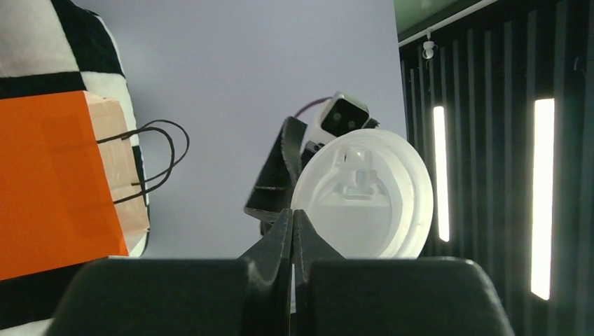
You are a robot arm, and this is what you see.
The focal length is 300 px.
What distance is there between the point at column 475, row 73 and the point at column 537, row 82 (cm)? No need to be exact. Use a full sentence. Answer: Between the point at column 475, row 73 and the point at column 537, row 82, the distance is 44 cm.
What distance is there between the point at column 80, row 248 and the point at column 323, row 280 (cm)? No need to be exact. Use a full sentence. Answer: Between the point at column 80, row 248 and the point at column 323, row 280, the distance is 46 cm.
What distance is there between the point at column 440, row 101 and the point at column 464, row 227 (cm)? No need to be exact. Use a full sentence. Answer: Between the point at column 440, row 101 and the point at column 464, row 227, the distance is 104 cm.
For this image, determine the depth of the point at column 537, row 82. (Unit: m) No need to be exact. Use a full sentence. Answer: The point at column 537, row 82 has a depth from the camera of 1.64 m.
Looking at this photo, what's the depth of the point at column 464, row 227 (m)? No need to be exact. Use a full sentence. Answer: The distance between the lens and the point at column 464, row 227 is 2.43 m.
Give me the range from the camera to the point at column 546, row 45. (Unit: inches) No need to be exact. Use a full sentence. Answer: In this image, the depth of the point at column 546, row 45 is roughly 62 in.
